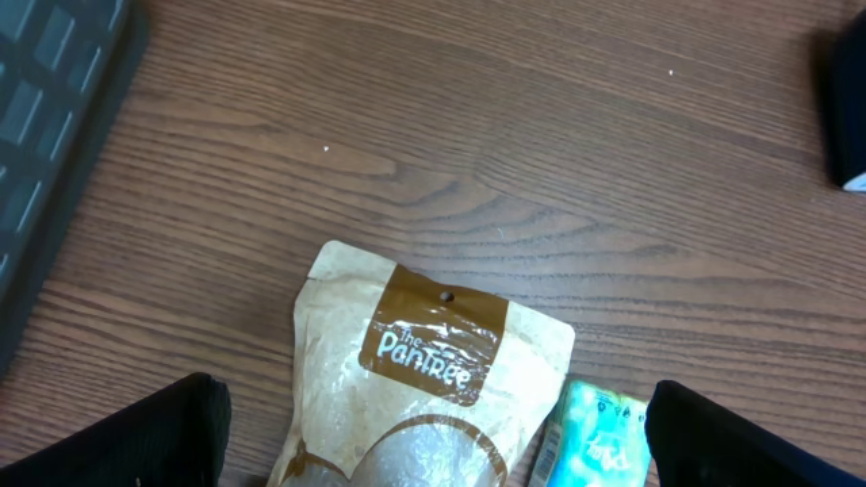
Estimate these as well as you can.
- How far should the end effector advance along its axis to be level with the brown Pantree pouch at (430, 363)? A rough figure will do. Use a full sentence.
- Along the gripper's pointing direction, the brown Pantree pouch at (430, 363) lies ahead of the fingertips by 4 in.
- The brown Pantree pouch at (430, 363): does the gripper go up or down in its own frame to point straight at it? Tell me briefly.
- It's down in the gripper's frame.
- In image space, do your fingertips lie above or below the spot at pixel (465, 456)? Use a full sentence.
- The fingertips appear above the spot at pixel (465, 456) in the frame.
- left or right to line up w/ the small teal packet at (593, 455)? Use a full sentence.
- The lateral correction needed for the small teal packet at (593, 455) is to the right.
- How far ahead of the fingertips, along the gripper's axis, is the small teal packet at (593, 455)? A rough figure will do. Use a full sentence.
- Along the gripper's pointing direction, the small teal packet at (593, 455) lies ahead of the fingertips by 3 in.
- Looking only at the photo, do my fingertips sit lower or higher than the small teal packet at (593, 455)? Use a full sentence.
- In the photo, the fingertips appear higher than the small teal packet at (593, 455).
